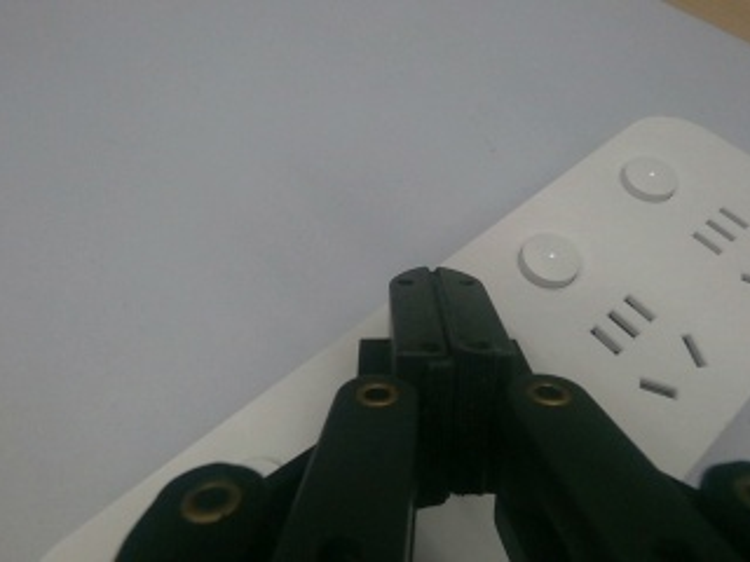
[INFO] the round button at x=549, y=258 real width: 1.5 cm
